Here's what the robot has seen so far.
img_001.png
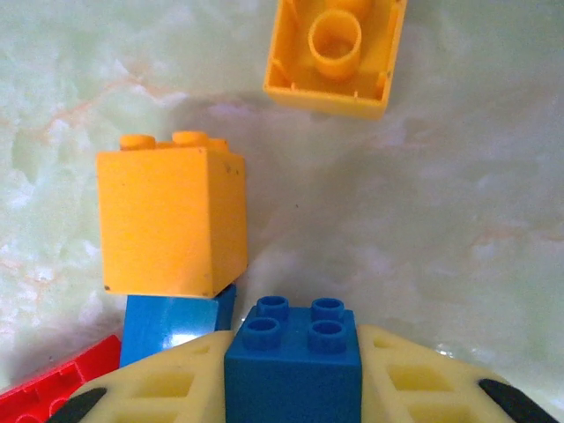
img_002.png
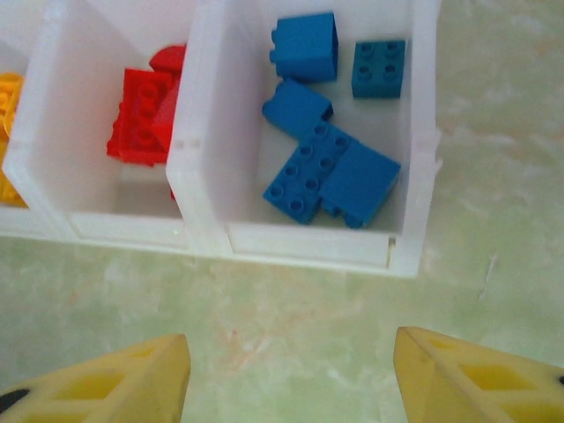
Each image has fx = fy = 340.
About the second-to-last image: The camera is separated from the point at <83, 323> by 133 mm.
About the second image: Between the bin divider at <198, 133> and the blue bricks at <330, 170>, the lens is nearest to the bin divider.
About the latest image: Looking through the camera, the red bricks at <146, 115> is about 237 mm away.
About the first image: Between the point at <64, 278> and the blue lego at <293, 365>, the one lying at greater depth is the point at <64, 278>.
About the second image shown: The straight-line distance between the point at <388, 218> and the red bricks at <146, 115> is 177 mm.
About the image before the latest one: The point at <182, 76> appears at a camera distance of 117 mm.
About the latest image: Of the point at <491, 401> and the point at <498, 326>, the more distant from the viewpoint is the point at <498, 326>.
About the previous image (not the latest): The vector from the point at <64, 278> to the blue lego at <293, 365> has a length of 107 mm.
